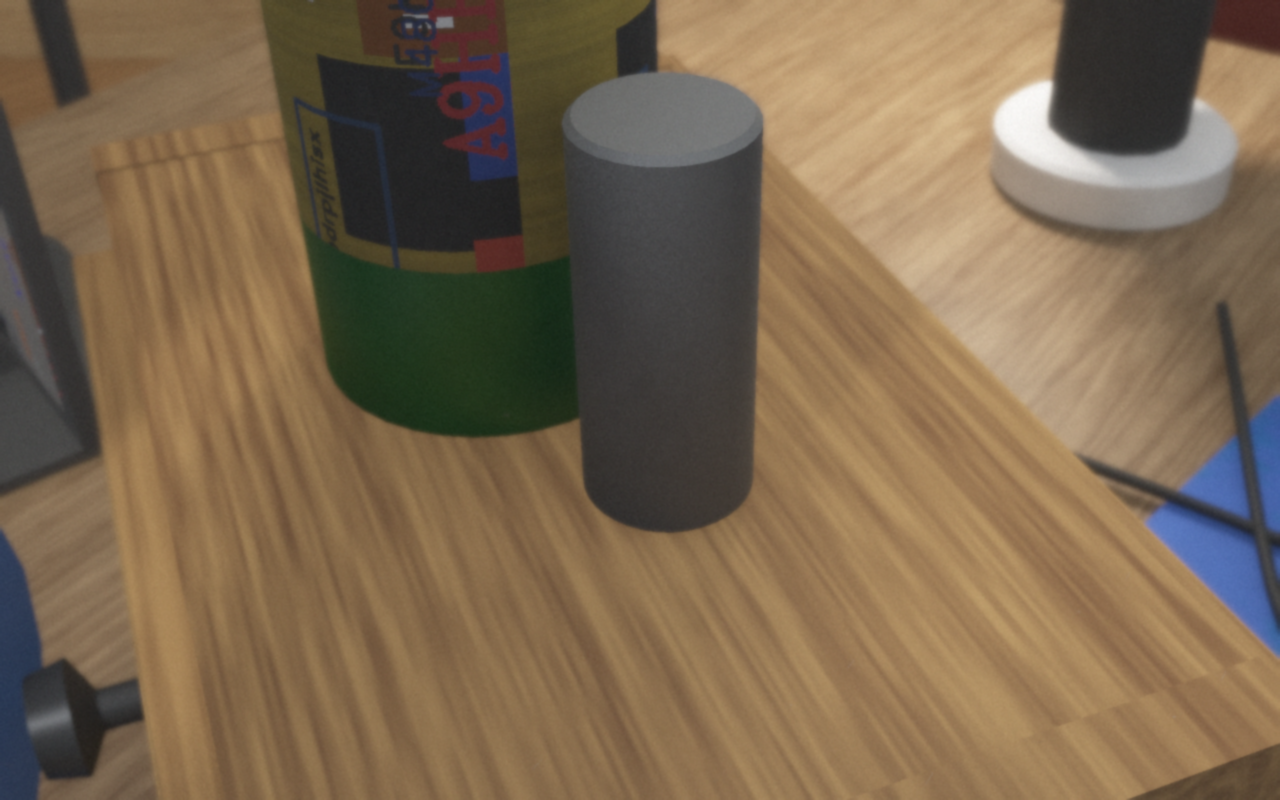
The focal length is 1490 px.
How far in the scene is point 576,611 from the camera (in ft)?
0.87

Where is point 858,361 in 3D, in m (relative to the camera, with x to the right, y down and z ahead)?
(0.048, -0.008, 0.326)

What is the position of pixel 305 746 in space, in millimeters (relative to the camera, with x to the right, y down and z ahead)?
(-55, 57, 243)

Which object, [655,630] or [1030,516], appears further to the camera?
[1030,516]

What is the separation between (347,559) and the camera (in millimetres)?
279

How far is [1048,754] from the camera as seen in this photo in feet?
0.78

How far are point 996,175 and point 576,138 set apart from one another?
697mm

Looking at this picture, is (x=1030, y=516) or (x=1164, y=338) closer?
(x=1030, y=516)

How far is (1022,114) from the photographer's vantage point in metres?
0.90

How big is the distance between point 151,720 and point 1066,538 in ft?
0.57

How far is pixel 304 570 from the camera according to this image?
0.28 metres

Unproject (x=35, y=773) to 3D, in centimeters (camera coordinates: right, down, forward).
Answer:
(-15.1, 9.3, 37.1)

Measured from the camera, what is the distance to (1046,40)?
3.502 feet

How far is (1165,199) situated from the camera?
0.84 m

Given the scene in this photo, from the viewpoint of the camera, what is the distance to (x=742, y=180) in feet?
0.80

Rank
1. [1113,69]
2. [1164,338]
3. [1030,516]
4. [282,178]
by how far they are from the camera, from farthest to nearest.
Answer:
[1113,69] → [1164,338] → [282,178] → [1030,516]

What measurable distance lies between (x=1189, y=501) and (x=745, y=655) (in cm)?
45.5

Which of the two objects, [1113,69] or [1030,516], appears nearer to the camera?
[1030,516]

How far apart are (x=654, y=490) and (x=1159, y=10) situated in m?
0.64

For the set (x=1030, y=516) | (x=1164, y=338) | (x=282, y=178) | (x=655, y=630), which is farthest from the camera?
(x=1164, y=338)

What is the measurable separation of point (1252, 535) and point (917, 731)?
1.486 feet

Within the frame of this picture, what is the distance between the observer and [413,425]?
1.012ft

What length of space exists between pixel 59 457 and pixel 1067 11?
0.58 metres
